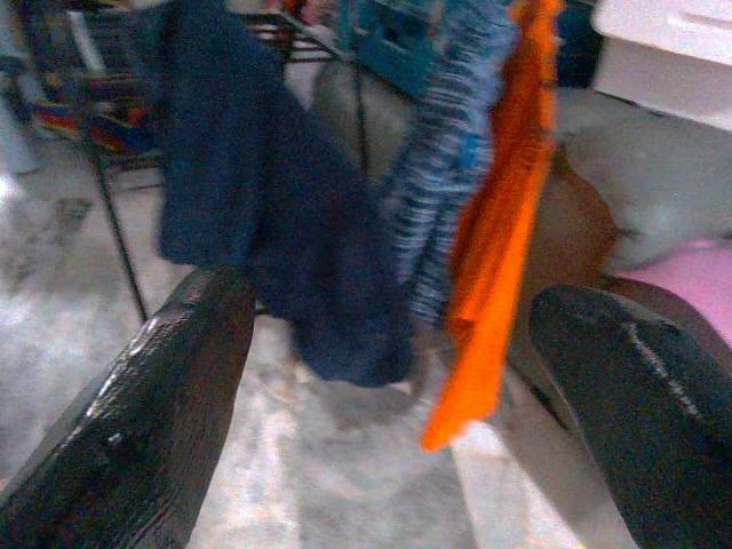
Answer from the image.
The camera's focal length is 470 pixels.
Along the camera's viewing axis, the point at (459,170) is fifty centimetres out.
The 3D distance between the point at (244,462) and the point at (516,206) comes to sixty-three centimetres.
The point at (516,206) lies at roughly fifty-four centimetres from the camera.
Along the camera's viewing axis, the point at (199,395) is seven centimetres out.
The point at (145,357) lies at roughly six centimetres from the camera.
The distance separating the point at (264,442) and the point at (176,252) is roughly fifty-one centimetres.
